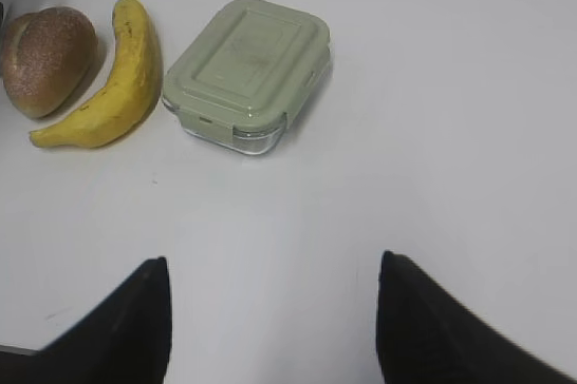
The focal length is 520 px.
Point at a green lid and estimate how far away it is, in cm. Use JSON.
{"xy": [246, 77], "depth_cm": 40.5}
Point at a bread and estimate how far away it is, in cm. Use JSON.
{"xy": [49, 49], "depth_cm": 42.8}
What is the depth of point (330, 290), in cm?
36.9
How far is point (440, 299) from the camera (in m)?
0.096
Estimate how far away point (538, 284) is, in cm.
36.9
